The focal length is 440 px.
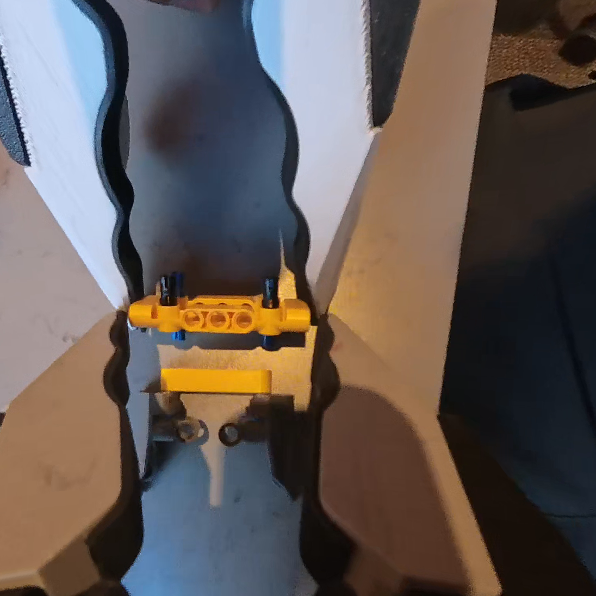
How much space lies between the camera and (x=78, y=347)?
103 mm

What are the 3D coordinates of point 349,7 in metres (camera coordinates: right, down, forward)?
(0.009, -0.058, 0.103)

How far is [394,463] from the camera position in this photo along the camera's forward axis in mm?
81

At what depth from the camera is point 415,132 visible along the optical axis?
0.176 metres

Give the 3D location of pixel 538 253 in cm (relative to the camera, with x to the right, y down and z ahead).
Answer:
(12.9, -2.1, 27.7)

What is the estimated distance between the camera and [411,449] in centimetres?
8.4

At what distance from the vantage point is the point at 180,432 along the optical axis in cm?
14.2

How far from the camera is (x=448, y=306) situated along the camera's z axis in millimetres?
164

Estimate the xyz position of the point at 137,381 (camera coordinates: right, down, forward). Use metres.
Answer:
(-0.061, 0.032, 0.153)

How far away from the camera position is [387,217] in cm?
17.0

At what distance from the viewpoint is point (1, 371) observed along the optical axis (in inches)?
5.94

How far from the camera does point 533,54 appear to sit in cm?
95.9
